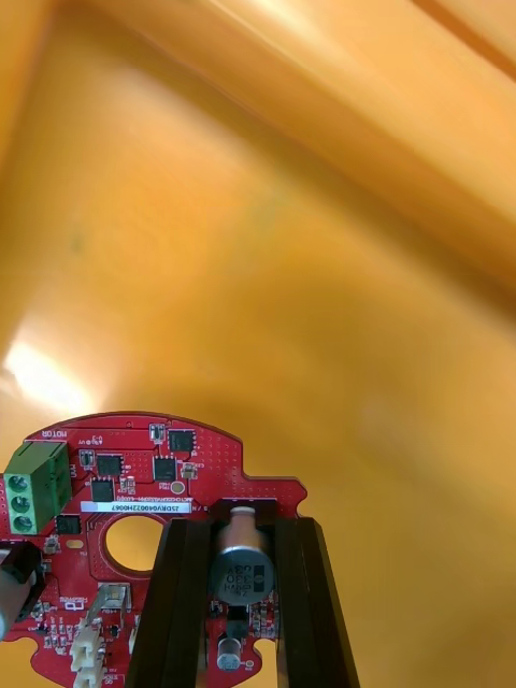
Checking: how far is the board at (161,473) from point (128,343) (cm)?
5.5 centimetres.

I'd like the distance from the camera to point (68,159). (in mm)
131 millimetres.

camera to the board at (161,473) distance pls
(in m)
0.112 metres.

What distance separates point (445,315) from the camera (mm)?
138 millimetres.

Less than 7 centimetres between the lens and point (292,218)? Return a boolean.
False

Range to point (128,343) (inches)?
6.0 inches.

